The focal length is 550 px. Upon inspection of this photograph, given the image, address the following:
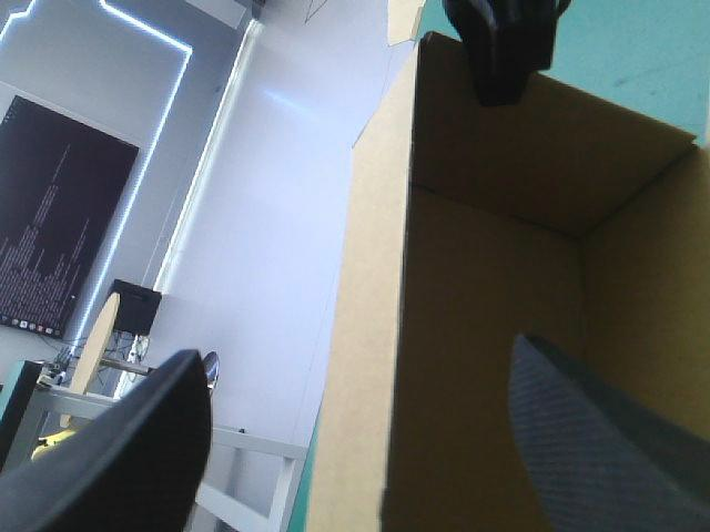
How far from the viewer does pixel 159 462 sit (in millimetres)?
93

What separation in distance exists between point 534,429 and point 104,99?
6.046 metres

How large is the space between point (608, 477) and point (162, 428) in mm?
71

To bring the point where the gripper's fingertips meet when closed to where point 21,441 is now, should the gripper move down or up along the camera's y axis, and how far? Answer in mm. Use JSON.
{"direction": "down", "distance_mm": 617}

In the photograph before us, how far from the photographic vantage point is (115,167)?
536.9 cm

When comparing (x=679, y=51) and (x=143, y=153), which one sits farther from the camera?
(x=143, y=153)

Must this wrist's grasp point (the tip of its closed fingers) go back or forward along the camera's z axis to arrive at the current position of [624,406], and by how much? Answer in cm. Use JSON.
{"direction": "back", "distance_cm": 3.3}

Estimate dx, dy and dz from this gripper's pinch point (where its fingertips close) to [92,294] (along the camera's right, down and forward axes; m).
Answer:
(-2.338, 0.472, 4.894)

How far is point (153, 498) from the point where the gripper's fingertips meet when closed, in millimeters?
46

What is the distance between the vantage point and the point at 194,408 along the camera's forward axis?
0.358 feet

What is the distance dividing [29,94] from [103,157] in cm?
85.0

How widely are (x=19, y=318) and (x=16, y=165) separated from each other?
4.514 ft

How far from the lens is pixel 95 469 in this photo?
0.242 ft

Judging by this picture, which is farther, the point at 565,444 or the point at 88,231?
the point at 88,231

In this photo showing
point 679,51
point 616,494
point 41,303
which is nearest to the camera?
point 616,494

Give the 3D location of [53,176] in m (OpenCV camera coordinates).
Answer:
(-2.733, -0.575, 5.108)

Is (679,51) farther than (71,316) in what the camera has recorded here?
No

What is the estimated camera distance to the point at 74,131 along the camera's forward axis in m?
5.278

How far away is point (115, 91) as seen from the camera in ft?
18.061

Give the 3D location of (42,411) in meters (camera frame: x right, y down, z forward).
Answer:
(-1.007, 0.567, 1.815)

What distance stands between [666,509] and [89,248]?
5.610 metres

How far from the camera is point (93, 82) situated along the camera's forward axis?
5428mm

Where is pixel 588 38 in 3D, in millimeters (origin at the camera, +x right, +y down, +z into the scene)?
(213, -180, 495)

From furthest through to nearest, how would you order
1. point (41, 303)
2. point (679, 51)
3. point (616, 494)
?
point (41, 303), point (679, 51), point (616, 494)

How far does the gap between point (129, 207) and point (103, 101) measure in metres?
1.102

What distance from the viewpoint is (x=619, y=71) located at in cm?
45.0

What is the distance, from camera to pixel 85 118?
534.4cm
